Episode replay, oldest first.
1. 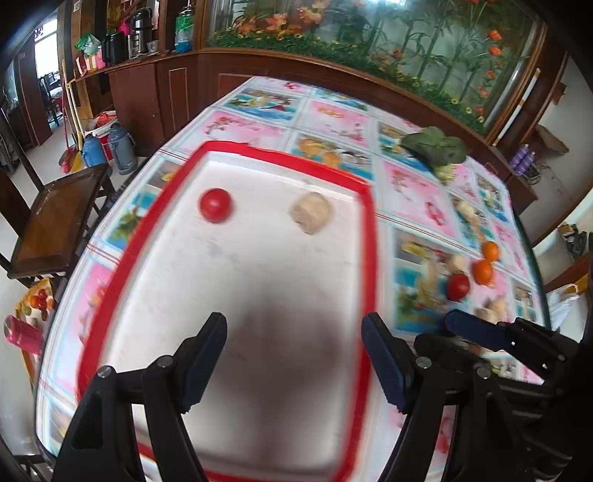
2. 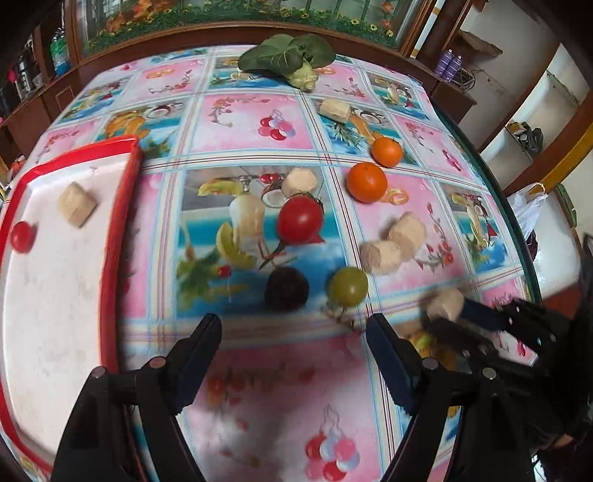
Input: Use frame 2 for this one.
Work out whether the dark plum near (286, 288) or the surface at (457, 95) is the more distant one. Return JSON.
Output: {"answer": "surface at (457, 95)"}
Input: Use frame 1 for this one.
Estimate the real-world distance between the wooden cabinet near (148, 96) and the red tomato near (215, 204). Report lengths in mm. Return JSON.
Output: {"answer_mm": 1319}
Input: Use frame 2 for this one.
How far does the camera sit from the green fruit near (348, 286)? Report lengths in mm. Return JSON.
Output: {"answer_mm": 135}
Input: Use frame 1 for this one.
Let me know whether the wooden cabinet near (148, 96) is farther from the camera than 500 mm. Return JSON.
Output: {"answer": true}
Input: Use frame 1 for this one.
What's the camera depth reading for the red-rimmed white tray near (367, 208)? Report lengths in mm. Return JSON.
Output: {"answer_mm": 226}
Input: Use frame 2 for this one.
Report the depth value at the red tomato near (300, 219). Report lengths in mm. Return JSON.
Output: {"answer_mm": 143}
